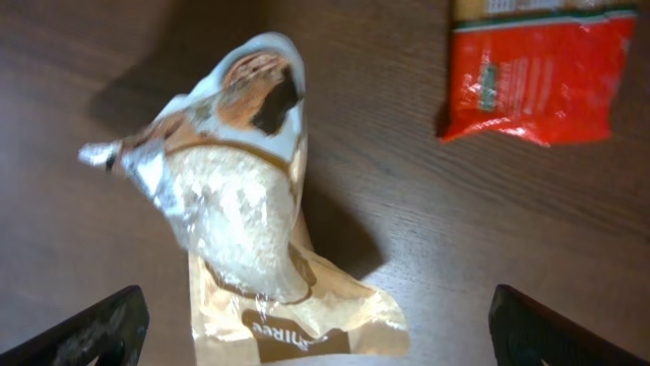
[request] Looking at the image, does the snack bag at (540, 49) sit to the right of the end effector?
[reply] yes
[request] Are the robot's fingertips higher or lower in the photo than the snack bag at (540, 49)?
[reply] lower
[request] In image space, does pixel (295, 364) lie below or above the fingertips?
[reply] below
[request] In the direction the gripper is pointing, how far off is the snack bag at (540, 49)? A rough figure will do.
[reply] 4 inches
